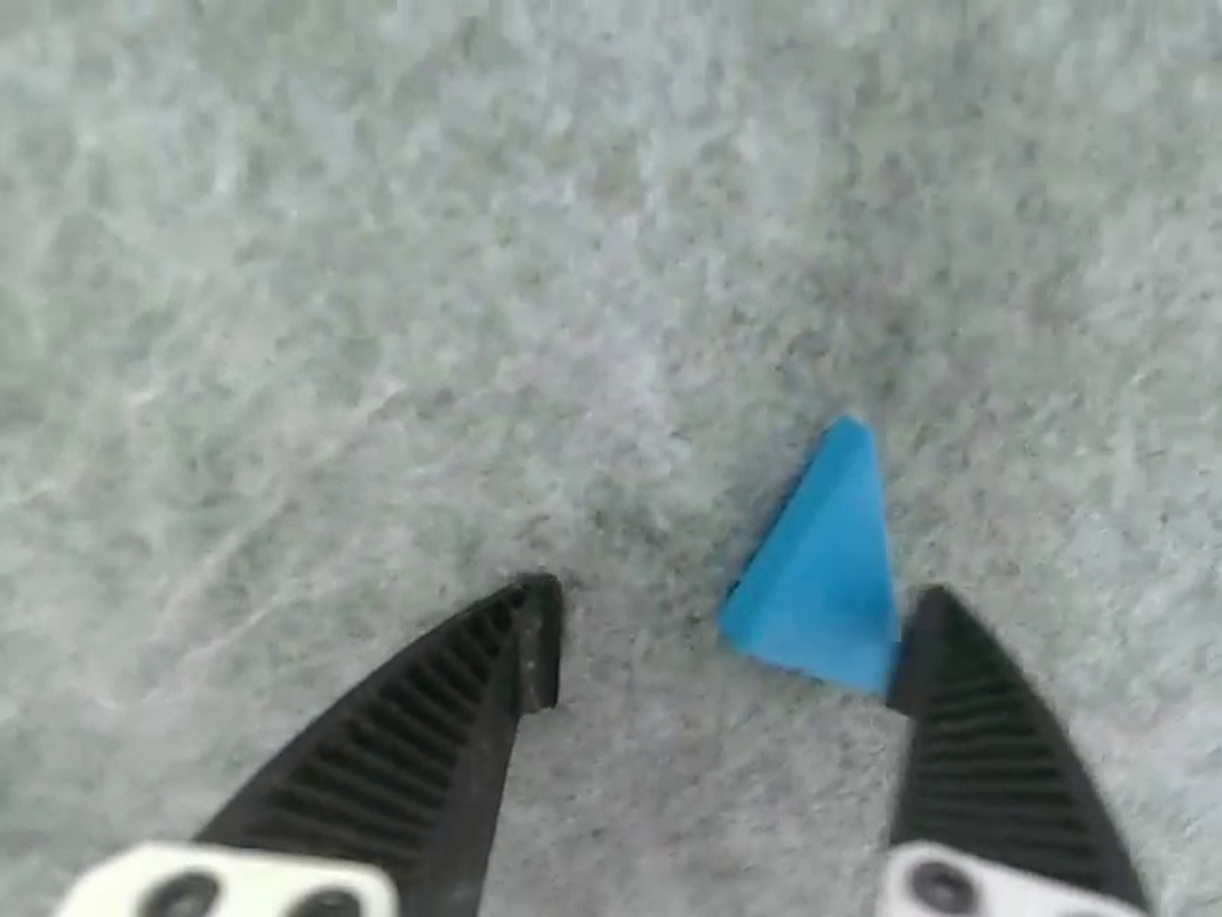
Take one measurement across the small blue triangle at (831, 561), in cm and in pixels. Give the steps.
Actual size ~ 3.7 cm
Edges: (798, 670), (872, 433)
Apparent size = sqrt((872 - 798)**2 + (670 - 433)**2) = 248 px
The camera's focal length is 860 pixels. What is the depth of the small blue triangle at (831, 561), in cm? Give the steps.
Distance = focal length * actual size / apparent size = 860 * 3.7 / 248 = 12.8 cm
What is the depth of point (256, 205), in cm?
9.3
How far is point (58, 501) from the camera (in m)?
0.10
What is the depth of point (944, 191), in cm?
11.9
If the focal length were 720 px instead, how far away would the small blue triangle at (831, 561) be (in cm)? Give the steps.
Distance = focal length * actual size / apparent size = 720 * 3.7 / 248 = 10.7 cm
